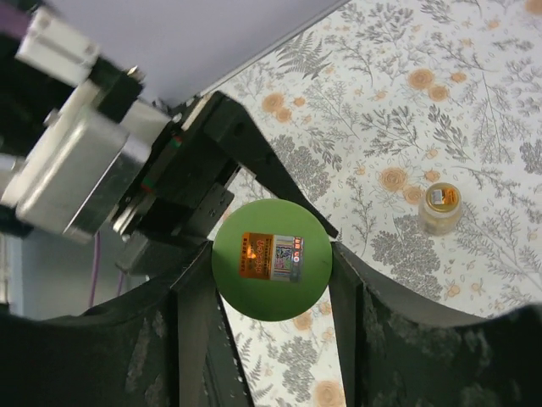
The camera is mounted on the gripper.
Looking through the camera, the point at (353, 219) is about 0.51m away.
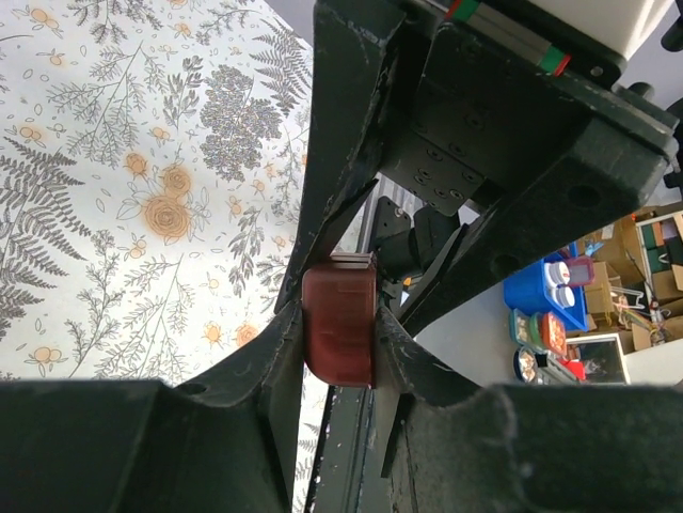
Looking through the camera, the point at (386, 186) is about 0.65m away.
